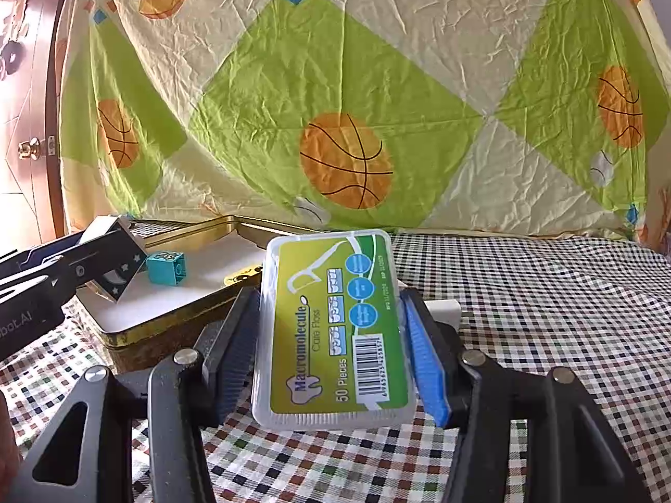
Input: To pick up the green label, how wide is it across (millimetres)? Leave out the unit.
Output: 42
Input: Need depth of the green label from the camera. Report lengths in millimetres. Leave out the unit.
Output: 96
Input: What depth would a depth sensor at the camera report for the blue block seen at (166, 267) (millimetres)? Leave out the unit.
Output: 331
